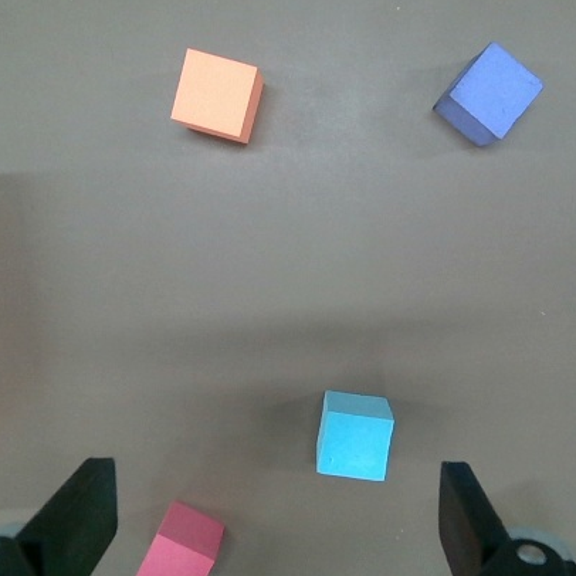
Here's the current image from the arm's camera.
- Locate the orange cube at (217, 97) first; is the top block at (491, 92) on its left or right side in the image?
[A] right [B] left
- [A]
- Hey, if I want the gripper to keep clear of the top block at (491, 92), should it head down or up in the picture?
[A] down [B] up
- [A]
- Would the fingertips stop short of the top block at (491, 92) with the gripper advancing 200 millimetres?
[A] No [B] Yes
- [B]
